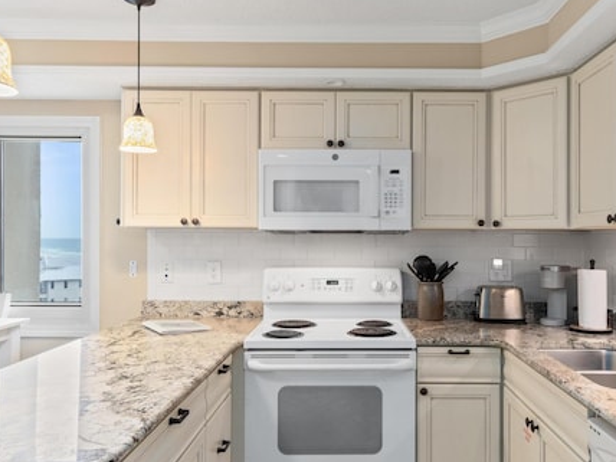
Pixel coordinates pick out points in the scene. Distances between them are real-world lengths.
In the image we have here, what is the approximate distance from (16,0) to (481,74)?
2.24m

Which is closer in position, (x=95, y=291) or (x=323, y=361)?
(x=323, y=361)

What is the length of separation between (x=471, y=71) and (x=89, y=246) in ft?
8.05

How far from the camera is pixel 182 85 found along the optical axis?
2687 millimetres

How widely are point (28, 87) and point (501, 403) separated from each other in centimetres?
299

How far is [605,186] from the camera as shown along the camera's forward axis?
1.95m

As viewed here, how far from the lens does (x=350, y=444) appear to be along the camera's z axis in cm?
229

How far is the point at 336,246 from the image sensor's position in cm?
293

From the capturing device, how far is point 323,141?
263 cm

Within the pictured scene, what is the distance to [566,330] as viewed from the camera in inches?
93.7

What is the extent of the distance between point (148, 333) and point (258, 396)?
62cm

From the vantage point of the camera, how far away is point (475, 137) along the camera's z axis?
2.57m

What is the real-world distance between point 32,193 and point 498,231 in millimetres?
2908

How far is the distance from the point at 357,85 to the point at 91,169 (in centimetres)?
172

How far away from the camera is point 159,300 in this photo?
120 inches

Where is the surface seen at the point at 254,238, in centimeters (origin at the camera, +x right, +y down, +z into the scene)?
(-31, 4, 299)

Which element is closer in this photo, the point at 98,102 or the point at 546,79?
the point at 546,79

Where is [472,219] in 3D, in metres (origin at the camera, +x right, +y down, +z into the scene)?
(0.89, -0.06, 2.58)

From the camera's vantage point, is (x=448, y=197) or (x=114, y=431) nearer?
(x=114, y=431)

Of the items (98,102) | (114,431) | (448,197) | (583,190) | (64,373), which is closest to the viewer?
(114,431)

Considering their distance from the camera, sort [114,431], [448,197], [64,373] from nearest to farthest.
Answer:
[114,431], [64,373], [448,197]

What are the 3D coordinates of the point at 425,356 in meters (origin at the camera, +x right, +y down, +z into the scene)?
(0.56, 0.59, 2.30)

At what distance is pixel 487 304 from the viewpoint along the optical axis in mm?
2612
